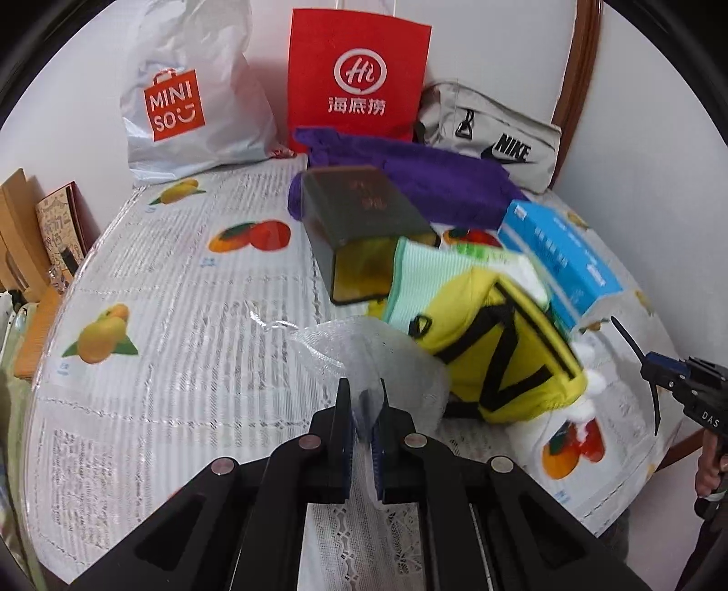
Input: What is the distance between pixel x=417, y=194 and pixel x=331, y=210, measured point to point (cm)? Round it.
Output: 14
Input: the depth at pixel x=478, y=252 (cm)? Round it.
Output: 18
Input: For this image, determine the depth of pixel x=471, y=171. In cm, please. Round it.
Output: 43
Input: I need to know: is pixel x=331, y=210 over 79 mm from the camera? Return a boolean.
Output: true
